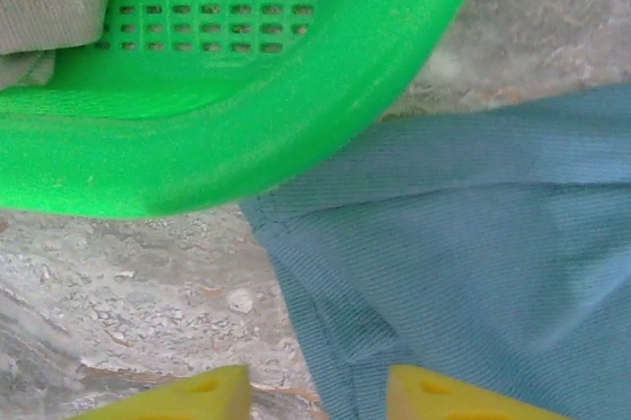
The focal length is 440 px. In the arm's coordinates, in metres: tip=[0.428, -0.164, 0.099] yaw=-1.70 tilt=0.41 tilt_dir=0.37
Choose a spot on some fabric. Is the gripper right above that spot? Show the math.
Fabric: at (485, 250)
Going straight down, the gripper lands at: (360, 298)
Error right in the image ≈ 0.044 m
Error up in the image ≈ 0.020 m
Image right, in the arm's axes = (cos(yaw), sin(yaw)) = (cos(-1.70), sin(-1.70)) = (-0.129, -0.992)
Image up, in the arm's axes = (-sin(yaw), cos(yaw)) = (0.992, -0.129)
Move = error right × image right + error up × image up = 0.044 × (-0.129, -0.992) + 0.020 × (0.992, -0.129) = (0.014, -0.046) m
Goal = tip + move = (0.428, -0.164) + (0.014, -0.046) = (0.442, -0.210) m
Length of the move = √(0.014² + (-0.046)²) = 0.048 m
Lined up (within 0.02 m)? 0.048 ≥ 0.02, so no
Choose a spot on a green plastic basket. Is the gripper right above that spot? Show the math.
Green plastic basket: at (237, 65)
Going straight down, the gripper lands at: (360, 298)
Error right in the image ≈ -0.046 m
Error up in the image ≈ 0.088 m
Image right, in the arm's axes = (cos(yaw), sin(yaw)) = (cos(-1.70), sin(-1.70)) = (-0.129, -0.992)
Image up, in the arm's axes = (-sin(yaw), cos(yaw)) = (0.992, -0.129)
Move = error right × image right + error up × image up = -0.046 × (-0.129, -0.992) + 0.088 × (0.992, -0.129) = (0.093, 0.034) m
Goal = tip + move = (0.428, -0.164) + (0.093, 0.034) = (0.521, -0.130) m
Length of the move = √(0.093² + 0.034²) = 0.099 m
Lined up (within 0.02 m)? 0.099 ≥ 0.02, so no
